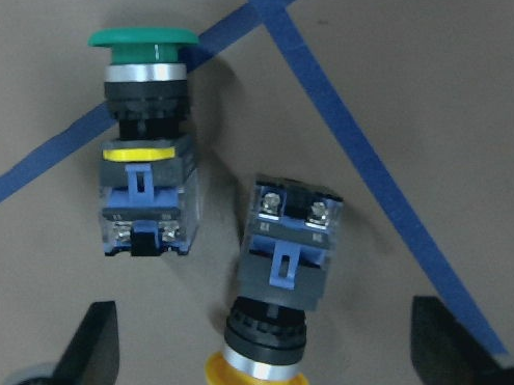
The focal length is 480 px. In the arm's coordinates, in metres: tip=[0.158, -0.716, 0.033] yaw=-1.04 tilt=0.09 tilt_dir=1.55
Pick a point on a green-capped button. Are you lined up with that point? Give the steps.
Green-capped button: at (145, 156)
Going straight down, the gripper lands at: (260, 305)
Gap right in the image ≈ -0.036 m
Gap up in the image ≈ 0.051 m
Image right, in the arm's axes = (cos(yaw), sin(yaw)) = (cos(-1.04), sin(-1.04)) = (0.506, -0.862)
Image up, in the arm's axes = (-sin(yaw), cos(yaw)) = (0.862, 0.506)
Move = gap right × image right + gap up × image up = -0.036 × (0.506, -0.862) + 0.051 × (0.862, 0.506) = (0.026, 0.057) m
Target = tip + move = (0.158, -0.716) + (0.026, 0.057) = (0.184, -0.659) m
Length of the move = √(0.026² + 0.057²) = 0.063 m
Lined up (within 0.02 m)? 0.063 ≥ 0.02, so no
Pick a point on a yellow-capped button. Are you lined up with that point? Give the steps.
Yellow-capped button: at (279, 293)
Going straight down, the gripper lands at: (260, 305)
Gap right in the image ≈ 0.007 m
Gap up in the image ≈ 0.005 m
Image right, in the arm's axes = (cos(yaw), sin(yaw)) = (cos(-1.04), sin(-1.04)) = (0.506, -0.862)
Image up, in the arm's axes = (-sin(yaw), cos(yaw)) = (0.862, 0.506)
Move = gap right × image right + gap up × image up = 0.007 × (0.506, -0.862) + 0.005 × (0.862, 0.506) = (0.008, -0.004) m
Target = tip + move = (0.158, -0.716) + (0.008, -0.004) = (0.166, -0.720) m
Length of the move = √(0.008² + (-0.004)²) = 0.009 m
Lined up (within 0.02 m)? 0.009 < 0.02, so yes
